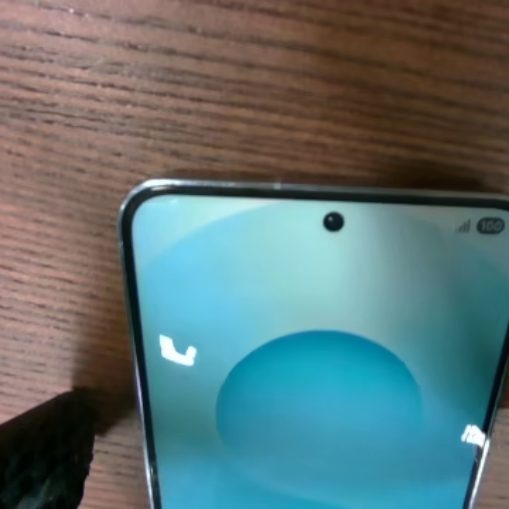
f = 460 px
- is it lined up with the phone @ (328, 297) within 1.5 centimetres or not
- no
